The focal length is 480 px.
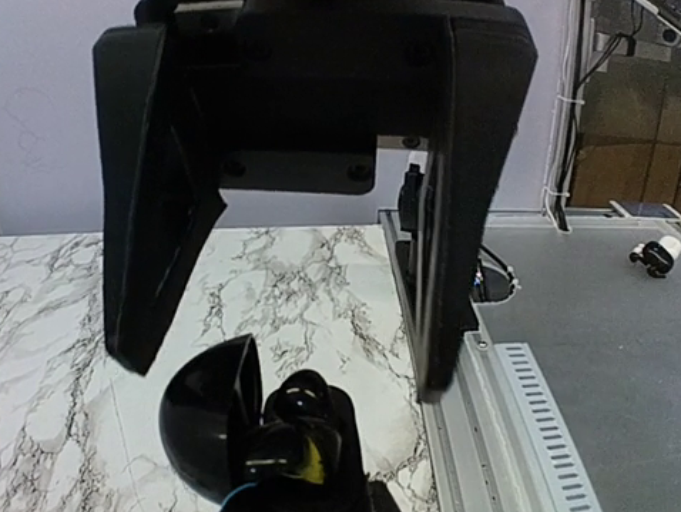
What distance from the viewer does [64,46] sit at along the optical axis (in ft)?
2.02

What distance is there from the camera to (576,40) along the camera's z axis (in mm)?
608

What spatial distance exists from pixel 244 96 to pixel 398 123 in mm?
44

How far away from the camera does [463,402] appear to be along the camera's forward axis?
1.344ft

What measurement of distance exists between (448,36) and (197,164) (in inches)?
2.95

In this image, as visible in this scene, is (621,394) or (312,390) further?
(621,394)

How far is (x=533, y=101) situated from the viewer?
67.6 centimetres

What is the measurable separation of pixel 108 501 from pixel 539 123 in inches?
28.97

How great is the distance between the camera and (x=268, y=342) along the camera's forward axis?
0.48m

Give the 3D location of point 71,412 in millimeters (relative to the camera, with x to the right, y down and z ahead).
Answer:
(-245, 146, 378)

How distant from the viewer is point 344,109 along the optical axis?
0.425 ft

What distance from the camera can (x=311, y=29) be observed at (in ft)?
0.34

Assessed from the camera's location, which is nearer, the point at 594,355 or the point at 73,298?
the point at 594,355

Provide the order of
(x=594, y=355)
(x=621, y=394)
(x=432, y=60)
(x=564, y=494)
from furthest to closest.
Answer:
(x=594, y=355)
(x=621, y=394)
(x=564, y=494)
(x=432, y=60)

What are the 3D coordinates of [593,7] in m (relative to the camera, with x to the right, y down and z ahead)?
(0.377, -0.359, 0.578)

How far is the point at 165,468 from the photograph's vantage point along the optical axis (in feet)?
1.11

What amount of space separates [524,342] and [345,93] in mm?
426
